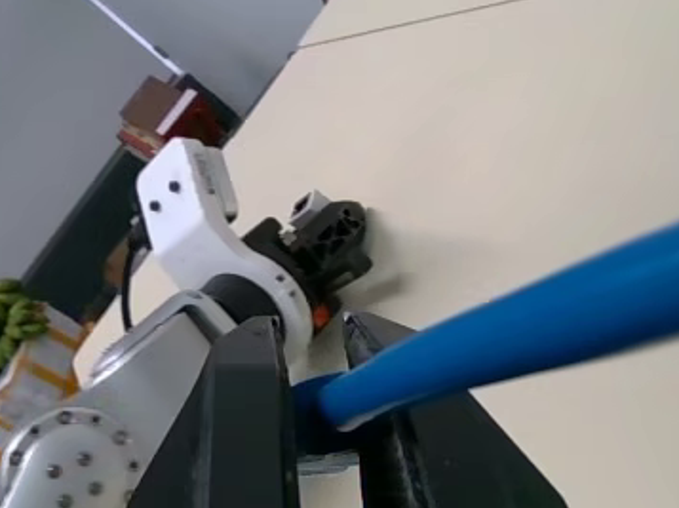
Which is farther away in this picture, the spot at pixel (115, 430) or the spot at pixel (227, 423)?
The spot at pixel (115, 430)

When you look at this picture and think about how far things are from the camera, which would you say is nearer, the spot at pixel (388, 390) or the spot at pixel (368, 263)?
The spot at pixel (388, 390)

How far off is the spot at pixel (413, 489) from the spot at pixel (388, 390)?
About 0.9 cm

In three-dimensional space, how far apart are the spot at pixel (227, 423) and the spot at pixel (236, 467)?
About 0.5 cm

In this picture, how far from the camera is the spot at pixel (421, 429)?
About 7.1 cm

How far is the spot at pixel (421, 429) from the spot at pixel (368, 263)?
About 33.4 cm

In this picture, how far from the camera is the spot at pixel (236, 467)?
About 6.4 cm

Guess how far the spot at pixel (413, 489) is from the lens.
About 6.6 cm

